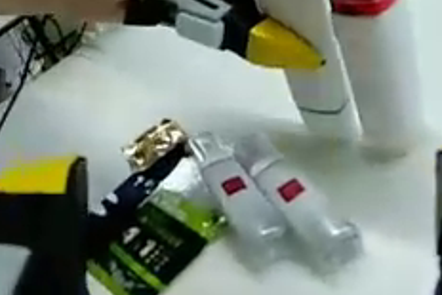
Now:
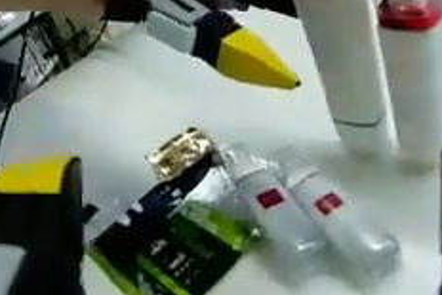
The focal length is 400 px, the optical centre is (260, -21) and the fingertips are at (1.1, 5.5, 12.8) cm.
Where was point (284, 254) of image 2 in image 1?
[247, 239]
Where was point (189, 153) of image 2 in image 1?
[162, 144]
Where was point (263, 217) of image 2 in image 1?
[227, 204]
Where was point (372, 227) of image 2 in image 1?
[332, 213]
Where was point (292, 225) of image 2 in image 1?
[254, 211]
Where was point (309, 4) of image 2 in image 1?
out of view
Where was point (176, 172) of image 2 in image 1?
[149, 163]
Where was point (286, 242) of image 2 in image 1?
[249, 228]
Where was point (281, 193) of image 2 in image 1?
[244, 180]
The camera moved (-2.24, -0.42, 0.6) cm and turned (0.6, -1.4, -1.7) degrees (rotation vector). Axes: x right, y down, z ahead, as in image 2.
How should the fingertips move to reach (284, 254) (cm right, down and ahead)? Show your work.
Match in image 1: (247, 239)
Lens distortion: too large to triangulate
Depth by eye ~ 19.1 cm
Right of the camera ~ 1.4 cm
Down from the camera ~ 15.9 cm
Offset = (right, down, depth) - fingertips = (1.4, 15.9, 19.1) - (1.1, 5.5, 12.8) = (0.3, 10.4, 6.3) cm
Between the fingers? no
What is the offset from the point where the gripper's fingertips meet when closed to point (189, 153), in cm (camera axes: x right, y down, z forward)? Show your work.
Match in image 1: (162, 144)
Lens distortion: too large to triangulate
Depth by eye ~ 33.0 cm
Right of the camera ~ -6.4 cm
Down from the camera ~ 15.6 cm
Offset = (right, down, depth) - fingertips = (-6.4, 15.6, 33.0) - (1.1, 5.5, 12.8) = (-7.5, 10.1, 20.2) cm
Between the fingers? no
